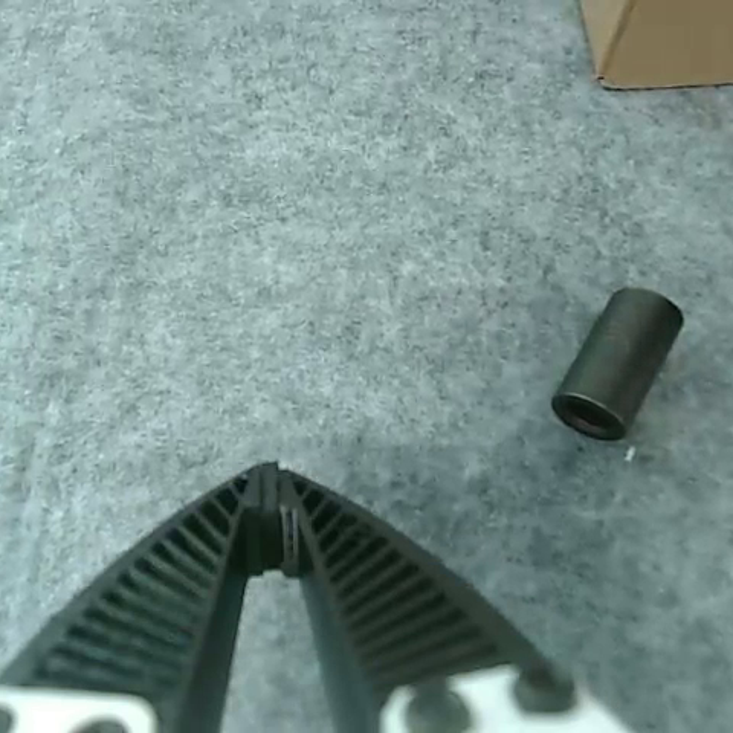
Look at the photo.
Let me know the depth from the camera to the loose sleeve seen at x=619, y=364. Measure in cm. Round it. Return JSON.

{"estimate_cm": 16}

